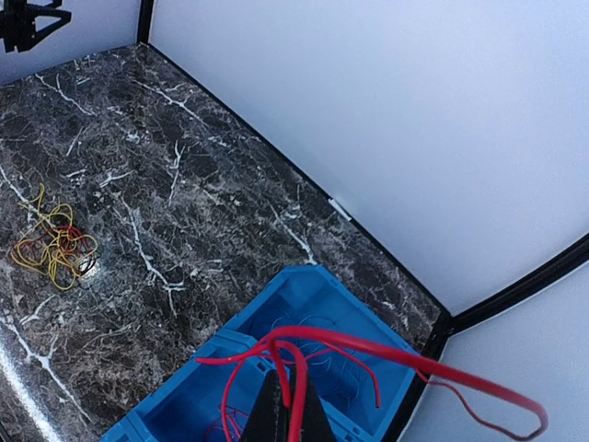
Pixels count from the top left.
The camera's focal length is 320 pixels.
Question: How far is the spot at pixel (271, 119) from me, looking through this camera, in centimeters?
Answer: Approximately 69.6 centimeters.

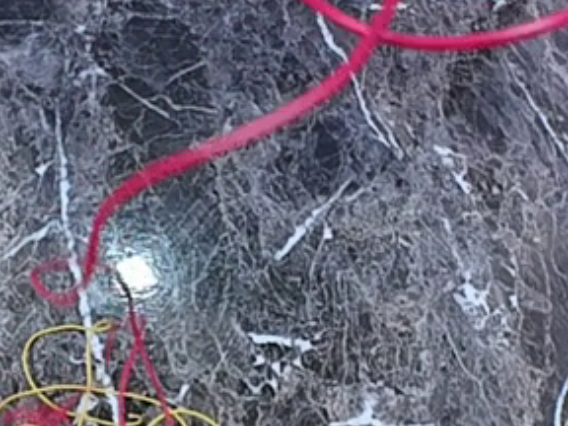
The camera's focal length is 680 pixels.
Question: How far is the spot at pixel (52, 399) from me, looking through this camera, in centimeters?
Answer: Approximately 34.3 centimeters.

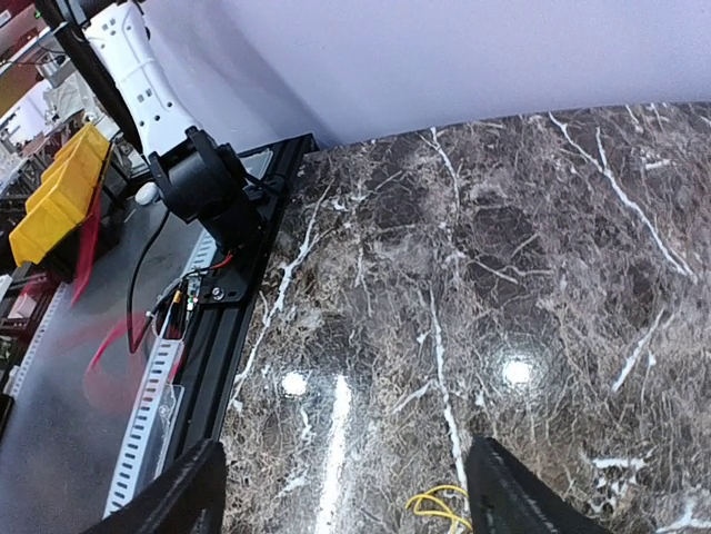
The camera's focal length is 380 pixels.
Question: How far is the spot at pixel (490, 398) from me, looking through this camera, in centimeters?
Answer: Approximately 25.0 centimeters.

